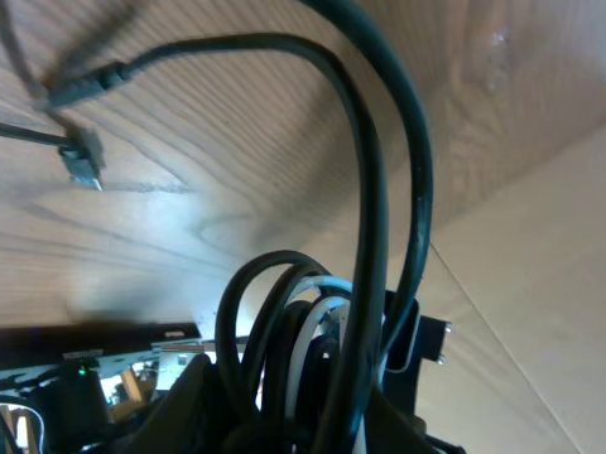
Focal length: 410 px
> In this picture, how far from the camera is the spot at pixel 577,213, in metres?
Looks like 0.74 metres.
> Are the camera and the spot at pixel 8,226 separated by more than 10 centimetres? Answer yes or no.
yes
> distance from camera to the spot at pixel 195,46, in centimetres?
The depth is 17 centimetres.
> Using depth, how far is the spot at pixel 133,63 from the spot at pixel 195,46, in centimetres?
Somewhere around 3 centimetres.
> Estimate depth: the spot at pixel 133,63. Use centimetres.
I'd estimate 16 centimetres.
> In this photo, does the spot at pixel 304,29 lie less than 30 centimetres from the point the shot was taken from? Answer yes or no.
yes
